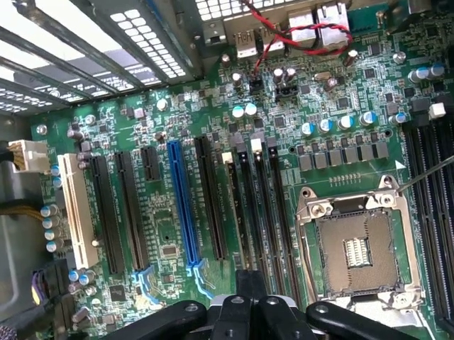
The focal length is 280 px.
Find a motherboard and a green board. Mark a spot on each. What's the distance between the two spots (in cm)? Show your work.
Motherboard: pixel (270, 173), depth ≈ 20.1 cm
Green board: pixel (199, 108), depth ≈ 20.7 cm
Difference in the image plane ≈ 7.1 cm
Depth difference = 20.7 - 20.1 = 0.6 cm
Total distance = √(difference in the image plane² + depth difference²) = √(7.1² + 0.6²) = 7.1 cm
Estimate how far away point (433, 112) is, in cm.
17.2
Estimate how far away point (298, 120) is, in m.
0.200
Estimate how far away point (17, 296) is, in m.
0.195
